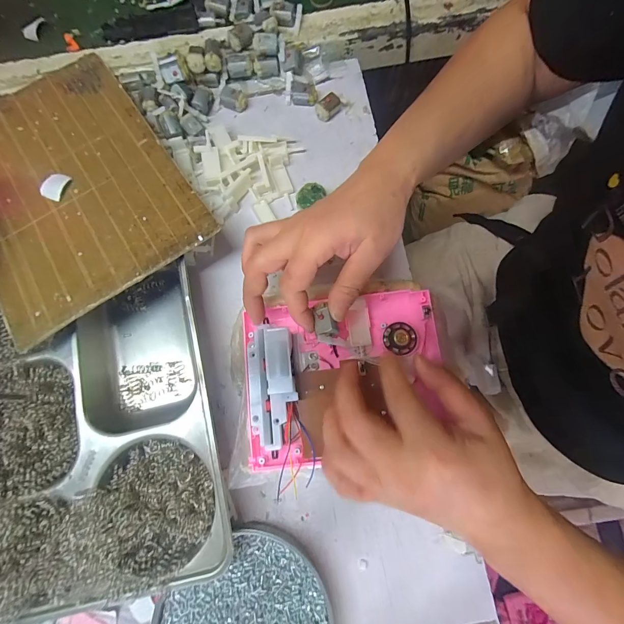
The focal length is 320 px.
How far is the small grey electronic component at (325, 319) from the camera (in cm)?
24.8
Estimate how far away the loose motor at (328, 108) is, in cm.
35.6
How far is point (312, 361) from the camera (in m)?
0.24
